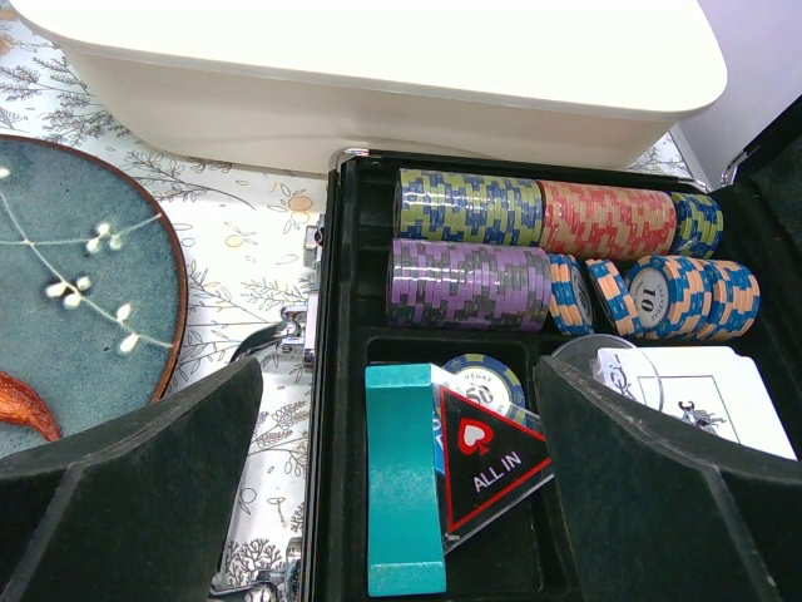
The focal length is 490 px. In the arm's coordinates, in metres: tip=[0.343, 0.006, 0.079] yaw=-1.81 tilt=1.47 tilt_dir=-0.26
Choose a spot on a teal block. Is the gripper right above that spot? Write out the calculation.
Teal block: pixel (405, 536)
Where the gripper would land: (384, 415)
Error right in the picture: about 0.008 m
Error up in the picture: about -0.040 m
Picture right, in the arm's axes = (cos(yaw), sin(yaw)) = (cos(-1.81), sin(-1.81)) = (-0.237, -0.972)
Picture up, in the arm's axes = (-sin(yaw), cos(yaw)) = (0.972, -0.237)
Move = error right * picture right + error up * picture up = 0.008 * (-0.237, -0.972) + (-0.040) * (0.972, -0.237) = (-0.041, 0.002) m
Goal = tip + move = (0.343, 0.006) + (-0.041, 0.002) = (0.302, 0.008) m
Distance to move = sqrt((-0.041)^2 + 0.002^2) = 0.041 m
Lined up (within 0.02 m)? 0.041 >= 0.02, so no
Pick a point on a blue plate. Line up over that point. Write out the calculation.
Blue plate: pixel (98, 232)
Where the gripper would land: (384, 415)
Error right in the picture: about -0.133 m
Error up in the picture: about 0.085 m
Picture right, in the arm's axes = (cos(yaw), sin(yaw)) = (cos(-1.81), sin(-1.81)) = (-0.237, -0.972)
Picture up, in the arm's axes = (-sin(yaw), cos(yaw)) = (0.972, -0.237)
Move = error right * picture right + error up * picture up = -0.133 * (-0.237, -0.972) + 0.085 * (0.972, -0.237) = (0.114, 0.109) m
Goal = tip + move = (0.343, 0.006) + (0.114, 0.109) = (0.457, 0.115) m
Distance to move = sqrt(0.114^2 + 0.109^2) = 0.158 m
Lined up to begin with (within 0.02 m)? 0.158 >= 0.02, so no
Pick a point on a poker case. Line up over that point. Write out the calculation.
Poker case: pixel (519, 558)
Where the gripper would land: (384, 415)
Error right in the picture: about 0.053 m
Error up in the picture: about -0.044 m
Picture right, in the arm's axes = (cos(yaw), sin(yaw)) = (cos(-1.81), sin(-1.81)) = (-0.237, -0.972)
Picture up, in the arm's axes = (-sin(yaw), cos(yaw)) = (0.972, -0.237)
Move = error right * picture right + error up * picture up = 0.053 * (-0.237, -0.972) + (-0.044) * (0.972, -0.237) = (-0.055, -0.041) m
Goal = tip + move = (0.343, 0.006) + (-0.055, -0.041) = (0.288, -0.035) m
Distance to move = sqrt((-0.055)^2 + (-0.041)^2) = 0.069 m
Lined up to begin with (within 0.02 m)? 0.069 >= 0.02, so no
